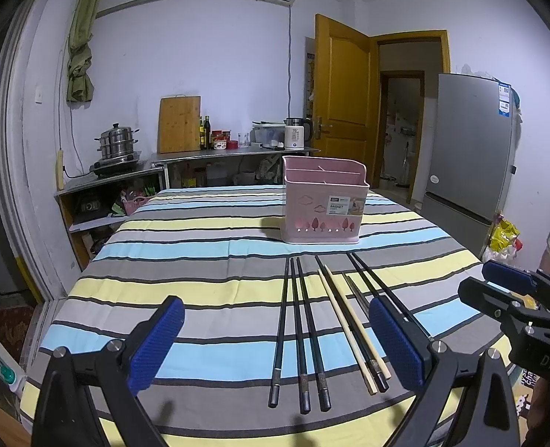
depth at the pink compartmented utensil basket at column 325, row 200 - 0.37 m
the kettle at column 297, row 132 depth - 1.52 m
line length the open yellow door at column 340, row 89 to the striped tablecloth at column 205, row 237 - 1.83 m
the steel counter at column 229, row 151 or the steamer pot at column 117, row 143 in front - the steamer pot
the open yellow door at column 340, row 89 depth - 1.64 m
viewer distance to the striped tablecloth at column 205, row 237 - 0.40 m
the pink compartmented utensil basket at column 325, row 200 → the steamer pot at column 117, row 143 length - 1.36 m
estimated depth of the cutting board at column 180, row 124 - 1.48 m
